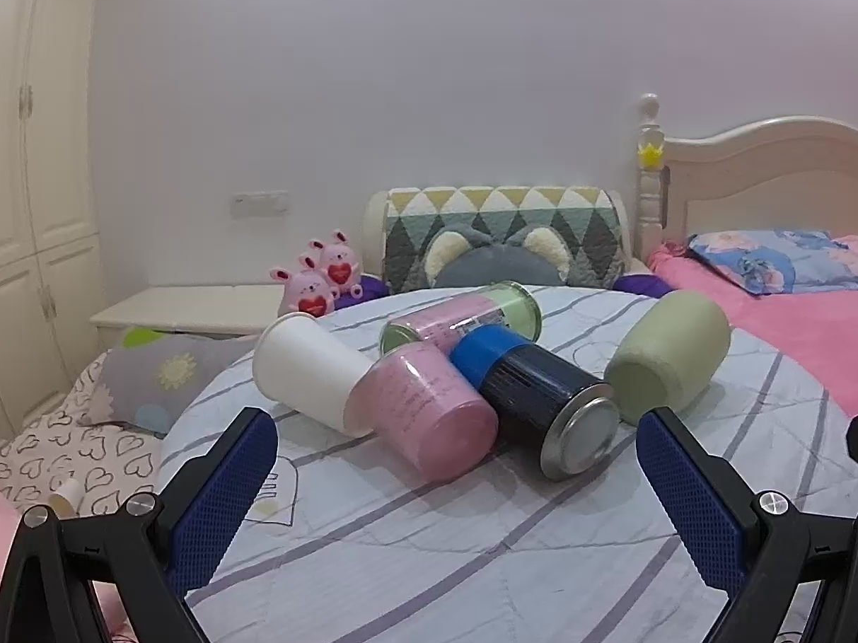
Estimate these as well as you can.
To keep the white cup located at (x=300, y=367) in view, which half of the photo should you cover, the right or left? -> right
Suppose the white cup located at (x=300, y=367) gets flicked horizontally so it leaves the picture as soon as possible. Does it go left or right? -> left
